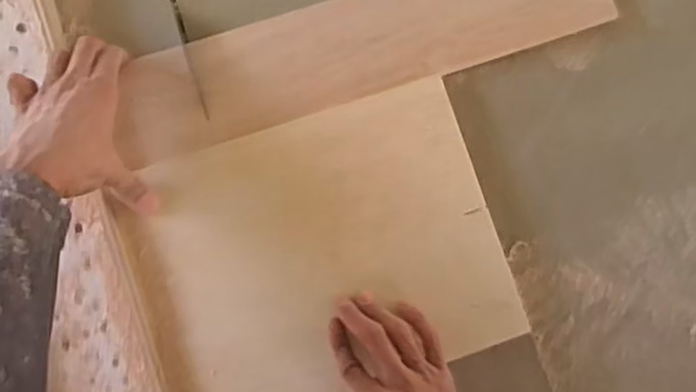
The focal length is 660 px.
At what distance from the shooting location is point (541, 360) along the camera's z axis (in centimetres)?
59.9

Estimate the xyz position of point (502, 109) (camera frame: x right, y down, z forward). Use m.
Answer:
(0.148, -0.083, 0.622)

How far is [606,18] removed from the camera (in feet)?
2.016

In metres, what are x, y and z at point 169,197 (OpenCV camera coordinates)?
(-0.154, 0.001, 0.591)

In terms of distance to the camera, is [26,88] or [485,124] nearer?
[26,88]

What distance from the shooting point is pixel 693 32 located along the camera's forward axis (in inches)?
23.96

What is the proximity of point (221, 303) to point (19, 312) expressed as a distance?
0.624 feet

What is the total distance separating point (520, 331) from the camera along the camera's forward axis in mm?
577

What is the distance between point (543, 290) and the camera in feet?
1.984

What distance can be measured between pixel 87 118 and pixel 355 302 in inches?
10.24

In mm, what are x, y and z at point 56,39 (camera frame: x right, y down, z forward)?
(-254, -137, 603)

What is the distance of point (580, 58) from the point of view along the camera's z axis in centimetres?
62.3

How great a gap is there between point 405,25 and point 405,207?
0.170 meters

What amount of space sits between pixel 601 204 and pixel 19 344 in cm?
48.4

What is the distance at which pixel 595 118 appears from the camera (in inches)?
24.36

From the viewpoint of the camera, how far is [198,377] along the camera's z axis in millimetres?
583

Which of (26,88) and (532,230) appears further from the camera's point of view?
(532,230)

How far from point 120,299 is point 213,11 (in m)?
0.273

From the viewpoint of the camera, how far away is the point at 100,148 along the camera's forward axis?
532 millimetres

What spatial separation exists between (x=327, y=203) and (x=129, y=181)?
0.167 metres
